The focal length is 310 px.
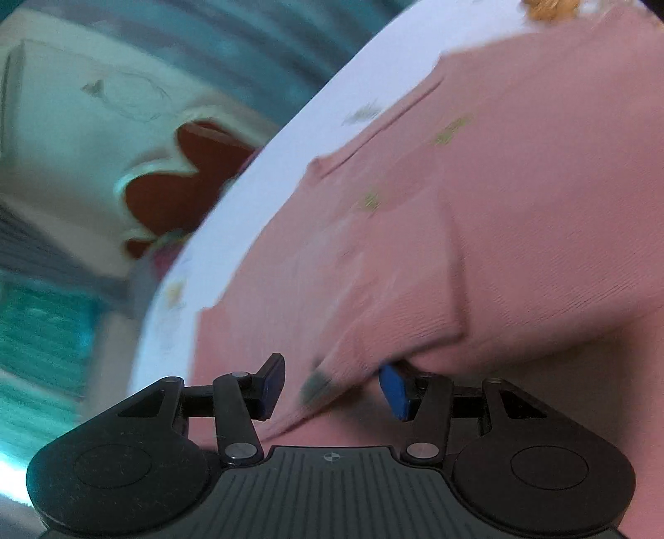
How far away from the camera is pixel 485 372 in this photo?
0.111 m

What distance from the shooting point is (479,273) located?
136 mm

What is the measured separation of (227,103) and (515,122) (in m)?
1.416

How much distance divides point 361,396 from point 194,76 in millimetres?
1394

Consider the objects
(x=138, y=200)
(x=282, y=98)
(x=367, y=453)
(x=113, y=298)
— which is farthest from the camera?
(x=113, y=298)

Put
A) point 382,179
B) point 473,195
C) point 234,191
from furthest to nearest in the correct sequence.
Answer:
point 234,191
point 382,179
point 473,195

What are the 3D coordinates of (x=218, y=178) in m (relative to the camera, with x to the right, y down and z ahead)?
(-0.607, -0.586, 1.517)

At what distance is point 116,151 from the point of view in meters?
1.309

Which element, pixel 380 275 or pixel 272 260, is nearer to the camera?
pixel 380 275

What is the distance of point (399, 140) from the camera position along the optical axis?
229mm

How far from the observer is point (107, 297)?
1.791 meters

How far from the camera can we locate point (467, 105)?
7.23 inches

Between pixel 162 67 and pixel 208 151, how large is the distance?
1.700 feet

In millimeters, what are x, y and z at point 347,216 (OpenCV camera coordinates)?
(12, -55, 239)

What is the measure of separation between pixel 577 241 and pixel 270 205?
35.3 centimetres

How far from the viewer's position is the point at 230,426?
66mm

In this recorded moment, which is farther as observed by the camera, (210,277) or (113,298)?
(113,298)

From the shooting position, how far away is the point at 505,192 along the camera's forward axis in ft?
0.469

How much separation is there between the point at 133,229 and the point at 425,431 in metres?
2.237

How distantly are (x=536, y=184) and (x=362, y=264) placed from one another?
0.371 ft

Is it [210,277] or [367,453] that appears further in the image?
[210,277]

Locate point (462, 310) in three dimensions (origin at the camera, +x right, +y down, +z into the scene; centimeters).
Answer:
(5.8, 1.0, 13.0)

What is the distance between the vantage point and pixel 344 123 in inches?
12.54
